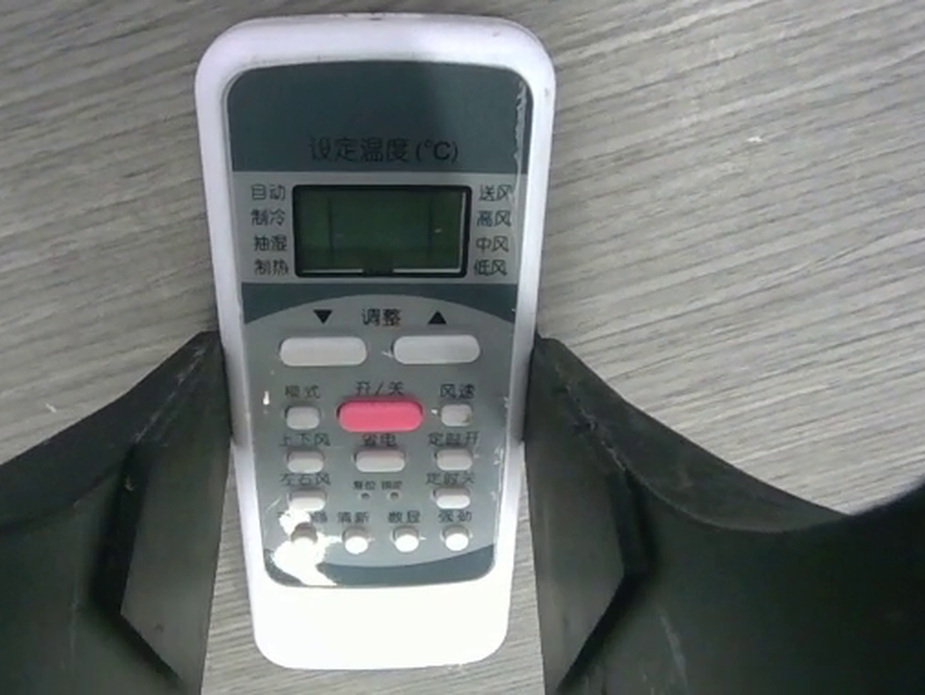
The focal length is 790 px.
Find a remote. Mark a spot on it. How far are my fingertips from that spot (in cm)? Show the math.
Where the fingertips would meet: at (370, 355), depth: about 14.9 cm
Remote: at (373, 114), depth: about 11.5 cm
Ahead = object depth - fingertip depth = 11.5 - 14.9 = -3.4 cm
Right of the fingertips: about 0.1 cm
Down from the fingertips: about -3.9 cm
Distance = sqrt(ahead^2 + right^2 + down^2) = sqrt((-3.4)^2 + 0.1^2 + (-3.9)^2) = 5.2 cm
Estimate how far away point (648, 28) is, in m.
0.129
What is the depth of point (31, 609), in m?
0.063
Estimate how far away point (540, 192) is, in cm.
12.2
